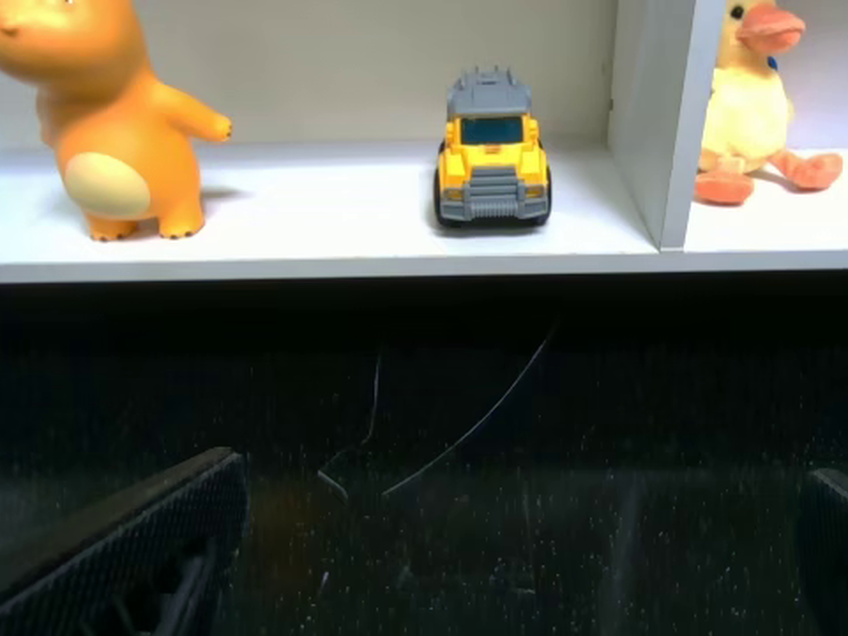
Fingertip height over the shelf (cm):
5.8
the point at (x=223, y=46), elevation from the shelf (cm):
7.2
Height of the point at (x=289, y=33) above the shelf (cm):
7.9
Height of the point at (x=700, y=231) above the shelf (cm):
0.0
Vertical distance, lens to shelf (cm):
14.3
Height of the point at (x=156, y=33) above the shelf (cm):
8.2
